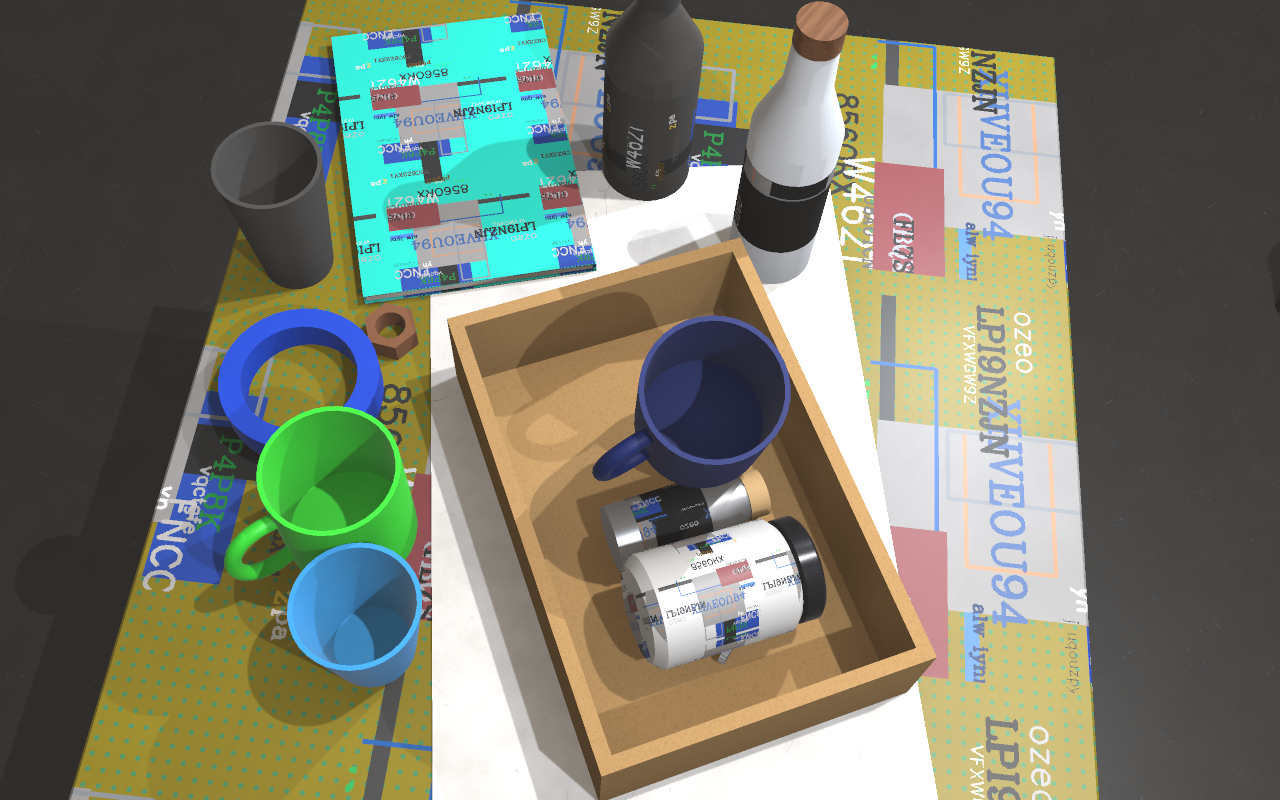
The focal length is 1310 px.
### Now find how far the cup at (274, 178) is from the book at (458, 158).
Approx. 0.140 m

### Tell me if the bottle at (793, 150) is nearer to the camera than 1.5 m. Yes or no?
Yes

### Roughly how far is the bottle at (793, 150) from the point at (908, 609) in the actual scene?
Approx. 0.287 m

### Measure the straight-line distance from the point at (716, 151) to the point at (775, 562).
Approx. 0.369 m

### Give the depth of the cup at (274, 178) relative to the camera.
Approx. 0.888 m

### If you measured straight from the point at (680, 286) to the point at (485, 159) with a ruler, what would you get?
Approx. 0.196 m

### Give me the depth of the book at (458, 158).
Approx. 0.964 m

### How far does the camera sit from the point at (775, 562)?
Approx. 0.756 m

